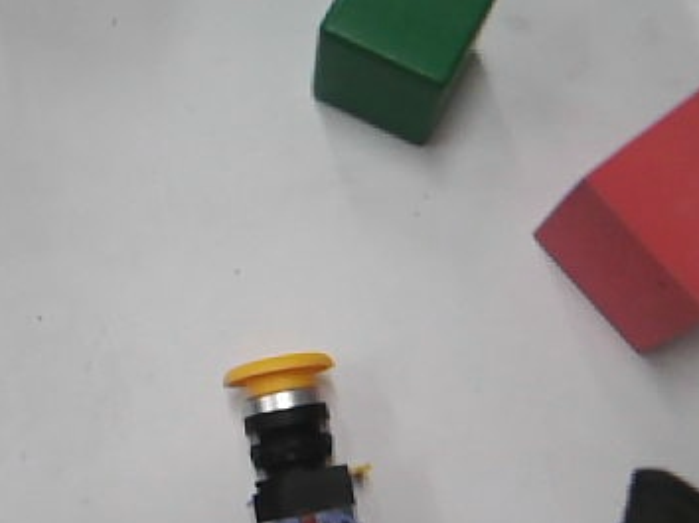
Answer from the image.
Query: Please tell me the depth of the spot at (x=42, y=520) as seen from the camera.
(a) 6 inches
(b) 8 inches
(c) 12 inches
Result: (c)
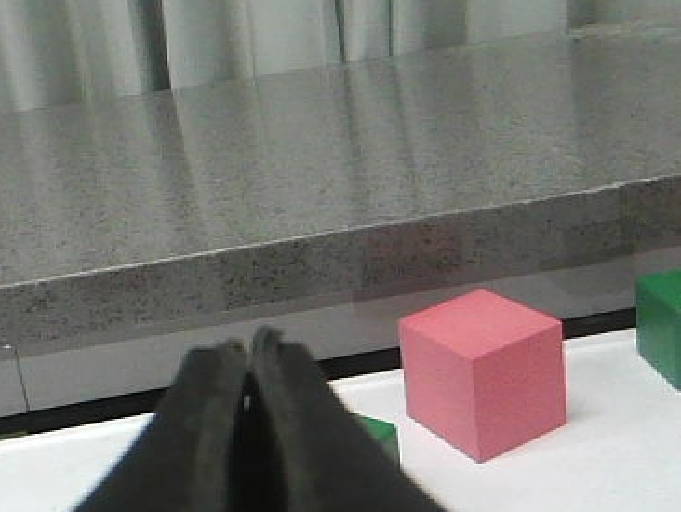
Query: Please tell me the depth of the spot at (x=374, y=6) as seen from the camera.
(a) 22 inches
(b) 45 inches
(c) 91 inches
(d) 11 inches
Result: (b)
